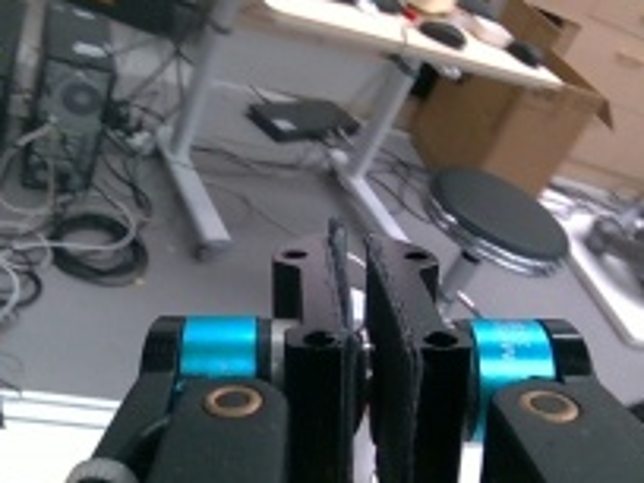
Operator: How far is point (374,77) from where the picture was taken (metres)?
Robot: Roughly 2.017 metres.
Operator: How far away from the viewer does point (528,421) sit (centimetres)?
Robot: Estimated at 6.9 centimetres.
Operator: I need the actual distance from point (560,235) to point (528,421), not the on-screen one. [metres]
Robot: ~1.435 metres
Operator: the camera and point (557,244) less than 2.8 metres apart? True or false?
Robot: true
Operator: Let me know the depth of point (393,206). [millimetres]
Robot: About 2267 millimetres from the camera.
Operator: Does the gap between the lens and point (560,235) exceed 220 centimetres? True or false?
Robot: false
